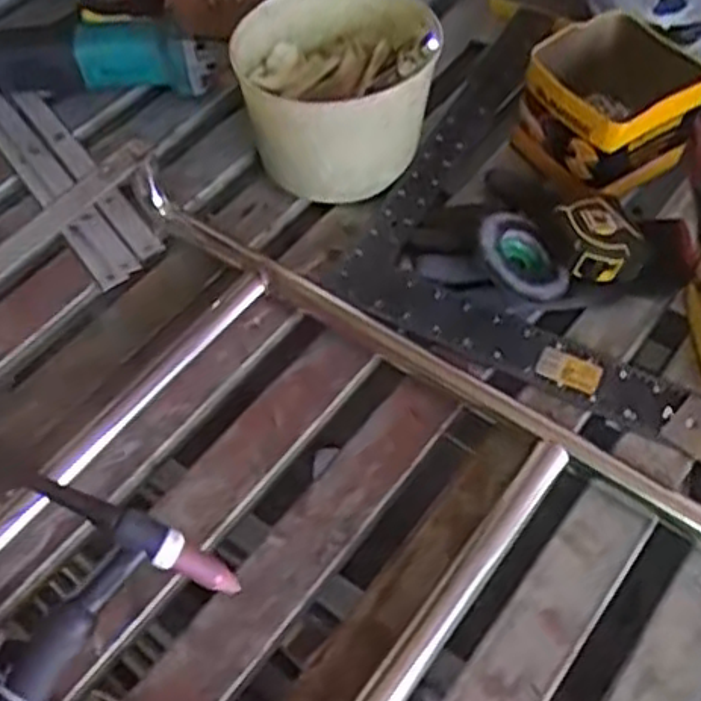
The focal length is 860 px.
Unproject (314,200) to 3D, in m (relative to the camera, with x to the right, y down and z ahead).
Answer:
(-0.032, -0.133, 0.760)

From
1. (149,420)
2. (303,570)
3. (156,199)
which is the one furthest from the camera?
(156,199)

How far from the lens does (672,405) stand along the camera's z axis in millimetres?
632

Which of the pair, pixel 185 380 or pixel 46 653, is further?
pixel 185 380

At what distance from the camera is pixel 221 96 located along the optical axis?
2.714 ft

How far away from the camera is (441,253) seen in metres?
0.698

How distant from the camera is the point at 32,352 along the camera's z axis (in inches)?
26.58

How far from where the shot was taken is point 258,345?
676 mm

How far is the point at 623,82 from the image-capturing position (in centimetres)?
80.9

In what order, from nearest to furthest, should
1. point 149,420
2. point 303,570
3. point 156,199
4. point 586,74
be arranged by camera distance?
point 303,570, point 149,420, point 156,199, point 586,74

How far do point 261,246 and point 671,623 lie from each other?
1.400ft

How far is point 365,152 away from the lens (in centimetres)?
70.1

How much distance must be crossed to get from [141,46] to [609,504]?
0.614 m

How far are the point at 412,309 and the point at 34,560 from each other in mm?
335

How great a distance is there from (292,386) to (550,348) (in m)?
0.198

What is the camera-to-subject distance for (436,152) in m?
0.772

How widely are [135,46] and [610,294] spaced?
20.11 inches

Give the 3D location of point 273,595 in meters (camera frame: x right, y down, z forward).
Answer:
(-0.050, 0.159, 0.552)

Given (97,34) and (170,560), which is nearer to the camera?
(170,560)

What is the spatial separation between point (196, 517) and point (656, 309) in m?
0.392

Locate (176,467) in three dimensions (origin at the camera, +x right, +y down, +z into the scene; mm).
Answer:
(-128, 86, 624)

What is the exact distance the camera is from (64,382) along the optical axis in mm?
646

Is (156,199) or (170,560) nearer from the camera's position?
(170,560)
